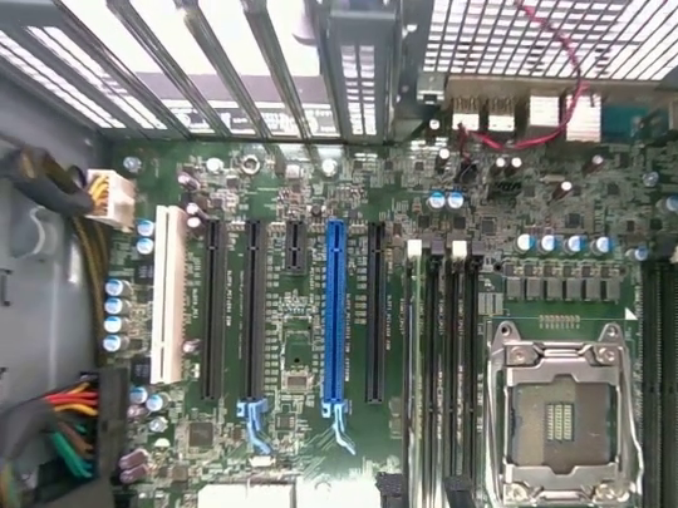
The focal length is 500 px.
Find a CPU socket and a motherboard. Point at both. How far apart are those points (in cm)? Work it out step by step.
CPU socket: at (561, 445), depth ≈ 25.2 cm
Motherboard: at (425, 310), depth ≈ 25.3 cm
Difference across the image ≈ 9.9 cm
Depth difference = 25.3 - 25.2 = 0.1 cm
Distance = √(difference across the image² + depth difference²) = √(9.9² + 0.1²) = 9.9 cm
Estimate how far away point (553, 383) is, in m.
0.253
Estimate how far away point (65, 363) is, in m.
0.226
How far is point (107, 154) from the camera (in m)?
0.250
